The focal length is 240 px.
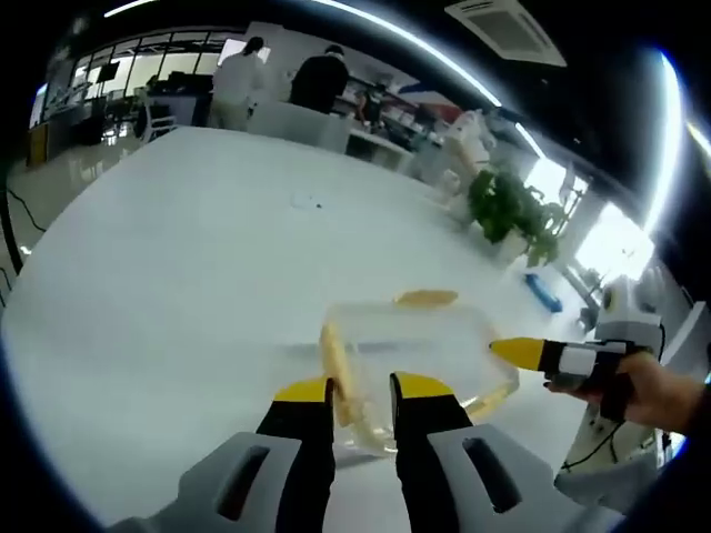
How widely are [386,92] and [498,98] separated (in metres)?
2.02

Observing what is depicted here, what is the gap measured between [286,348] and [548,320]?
2.175 ft

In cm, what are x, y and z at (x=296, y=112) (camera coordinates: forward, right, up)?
(76.0, -26.1, 61.4)

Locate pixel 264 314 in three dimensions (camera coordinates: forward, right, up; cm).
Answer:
(20.6, -9.1, -4.4)

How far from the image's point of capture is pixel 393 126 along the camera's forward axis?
11.835 ft

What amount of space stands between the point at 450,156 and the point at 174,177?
1380mm

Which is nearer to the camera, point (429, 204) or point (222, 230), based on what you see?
point (222, 230)

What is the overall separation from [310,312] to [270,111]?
0.86 meters

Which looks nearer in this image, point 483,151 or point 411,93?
point 483,151

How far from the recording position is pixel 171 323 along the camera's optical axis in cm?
15.0

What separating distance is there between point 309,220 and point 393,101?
4.17 m

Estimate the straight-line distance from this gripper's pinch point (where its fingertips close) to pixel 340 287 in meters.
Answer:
0.16

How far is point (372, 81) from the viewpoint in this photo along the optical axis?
317.2cm

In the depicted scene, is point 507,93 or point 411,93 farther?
point 411,93

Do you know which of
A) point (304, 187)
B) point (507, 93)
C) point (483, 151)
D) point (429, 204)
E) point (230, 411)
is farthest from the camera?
point (507, 93)

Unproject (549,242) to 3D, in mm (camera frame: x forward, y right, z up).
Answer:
(576, 598, 81)

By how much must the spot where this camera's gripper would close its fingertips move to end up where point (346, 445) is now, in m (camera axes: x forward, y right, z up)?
(0.015, -0.009, -0.083)

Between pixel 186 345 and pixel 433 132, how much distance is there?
167.64 inches

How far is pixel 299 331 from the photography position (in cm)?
20.9

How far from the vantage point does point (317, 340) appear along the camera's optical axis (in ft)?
0.69

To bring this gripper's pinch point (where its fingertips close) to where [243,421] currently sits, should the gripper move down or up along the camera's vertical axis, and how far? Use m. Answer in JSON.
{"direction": "down", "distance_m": 0.058}

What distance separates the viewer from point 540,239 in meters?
0.58

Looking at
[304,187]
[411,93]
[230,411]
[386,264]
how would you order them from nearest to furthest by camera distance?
[230,411]
[386,264]
[304,187]
[411,93]

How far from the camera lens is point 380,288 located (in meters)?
0.31

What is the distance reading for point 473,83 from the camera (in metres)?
2.65

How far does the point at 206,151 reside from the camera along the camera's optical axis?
46.7cm

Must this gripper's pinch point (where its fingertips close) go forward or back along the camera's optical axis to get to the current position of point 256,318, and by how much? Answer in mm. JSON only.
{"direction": "forward", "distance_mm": 75}
